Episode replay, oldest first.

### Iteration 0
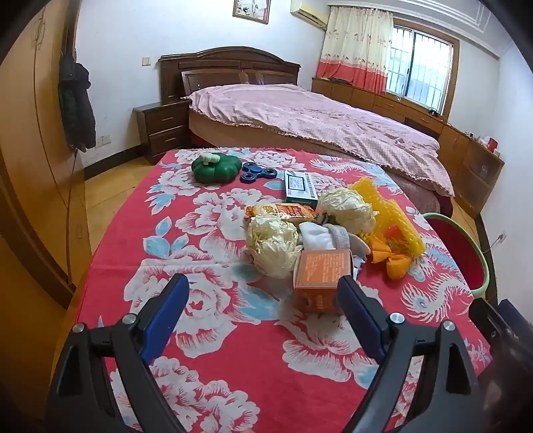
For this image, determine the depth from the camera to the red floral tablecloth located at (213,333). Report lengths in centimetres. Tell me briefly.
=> About 16.1 cm.

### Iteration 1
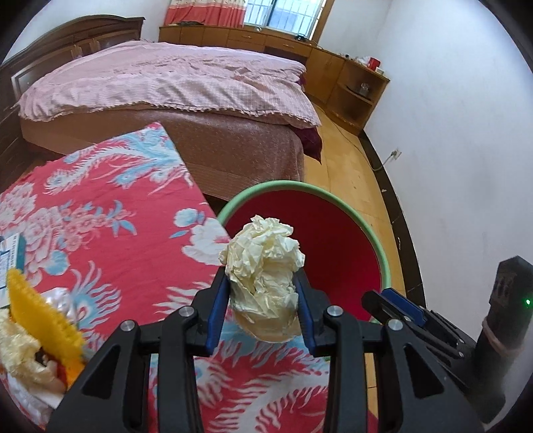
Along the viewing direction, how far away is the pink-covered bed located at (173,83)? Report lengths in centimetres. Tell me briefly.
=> It's 55.6 cm away.
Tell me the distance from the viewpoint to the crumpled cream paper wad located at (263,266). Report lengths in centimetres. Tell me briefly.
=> 9.9 cm.
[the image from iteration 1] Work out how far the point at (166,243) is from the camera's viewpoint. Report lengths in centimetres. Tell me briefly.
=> Its depth is about 17.6 cm.
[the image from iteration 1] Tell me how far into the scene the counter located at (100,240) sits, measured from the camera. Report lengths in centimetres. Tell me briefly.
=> The camera is 15.5 cm from the counter located at (100,240).

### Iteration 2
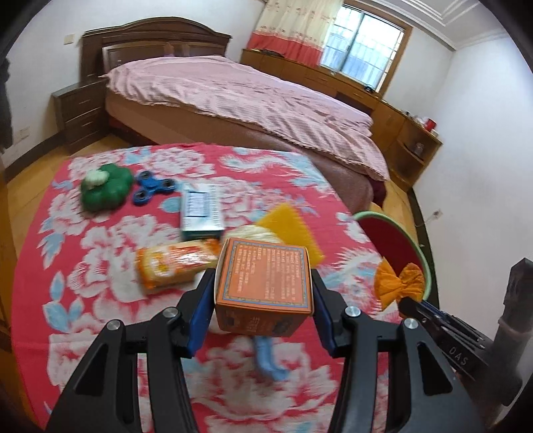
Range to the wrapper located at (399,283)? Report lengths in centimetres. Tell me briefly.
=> I'd estimate 17.4 cm.

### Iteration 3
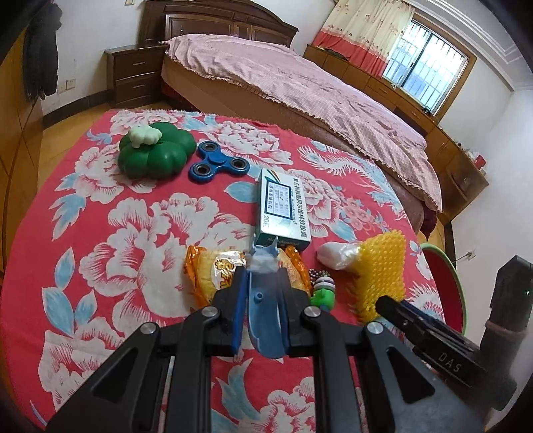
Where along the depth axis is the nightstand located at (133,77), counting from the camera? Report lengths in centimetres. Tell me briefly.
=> Depth: 97.4 cm.
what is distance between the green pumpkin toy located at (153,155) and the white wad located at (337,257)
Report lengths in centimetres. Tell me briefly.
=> Best guess: 20.0 cm.
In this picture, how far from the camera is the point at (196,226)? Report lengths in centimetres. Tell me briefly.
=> That's 17.7 cm.

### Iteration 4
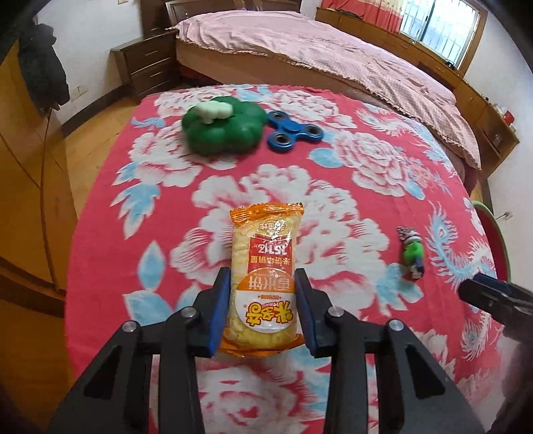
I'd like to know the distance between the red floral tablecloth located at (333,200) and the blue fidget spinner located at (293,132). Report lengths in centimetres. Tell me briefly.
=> Looks like 9.1 cm.
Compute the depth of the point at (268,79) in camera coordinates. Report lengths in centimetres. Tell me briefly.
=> The camera is 80.8 cm from the point at (268,79).
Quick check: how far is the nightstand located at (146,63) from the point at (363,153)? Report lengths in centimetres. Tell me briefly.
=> Estimated: 156.4 cm.
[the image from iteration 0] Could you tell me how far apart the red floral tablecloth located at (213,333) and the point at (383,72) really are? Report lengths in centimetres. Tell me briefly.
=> Just about 373.9 cm.
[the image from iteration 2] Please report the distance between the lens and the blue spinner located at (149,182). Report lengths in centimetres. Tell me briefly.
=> That's 26.9 cm.
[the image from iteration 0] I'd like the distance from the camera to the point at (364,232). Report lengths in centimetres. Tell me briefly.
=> It's 23.0 cm away.
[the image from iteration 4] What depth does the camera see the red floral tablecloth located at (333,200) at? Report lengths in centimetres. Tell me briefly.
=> It's roughly 18.2 cm from the lens.
